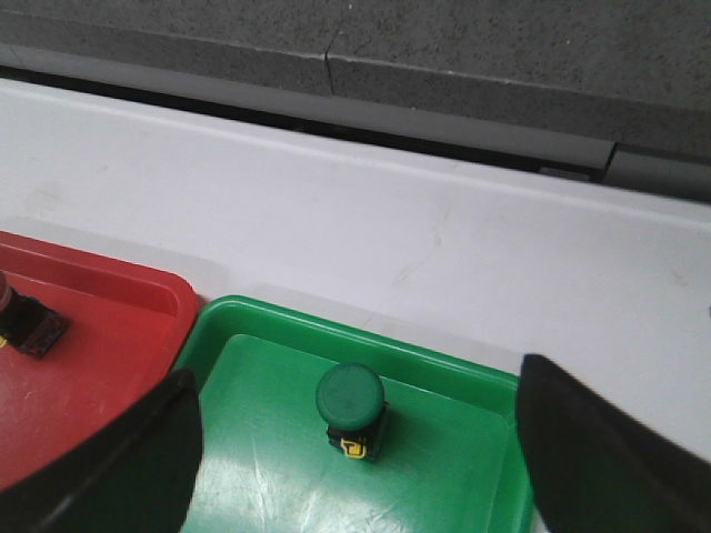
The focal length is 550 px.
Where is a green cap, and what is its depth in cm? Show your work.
Position in the image: (349, 393)
Edges: (350, 363), (350, 430)
Size in pixels = 430 - 363 = 67 px
True size ≈ 3.6 cm
Depth = focal length × true size / size in pixels = 550 × 3.6 / 67 = 29.6 cm
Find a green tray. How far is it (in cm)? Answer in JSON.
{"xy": [448, 472], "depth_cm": 34.8}
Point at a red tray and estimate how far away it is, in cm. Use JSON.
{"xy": [129, 311], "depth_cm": 43.7}
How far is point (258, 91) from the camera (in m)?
0.498
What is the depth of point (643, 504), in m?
0.069
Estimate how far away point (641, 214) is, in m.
0.434
